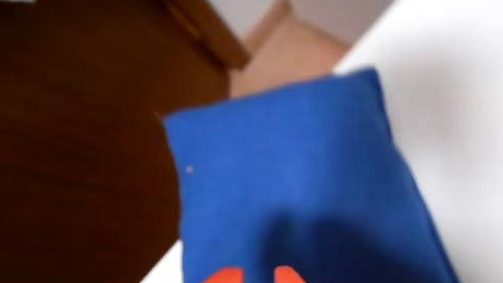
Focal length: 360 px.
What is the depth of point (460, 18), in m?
0.144
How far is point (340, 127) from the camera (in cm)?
14.1
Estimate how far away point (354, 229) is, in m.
0.126
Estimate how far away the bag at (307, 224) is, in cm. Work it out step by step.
Actual span ≈ 9.3 cm
Edges: (183, 249), (422, 201)
Apparent span = √((422 − 183)² + (249 − 201)²) = 244 px
Depth = focal length × actual span / apparent span = 360 × 9.3 / 244 = 13.7 cm
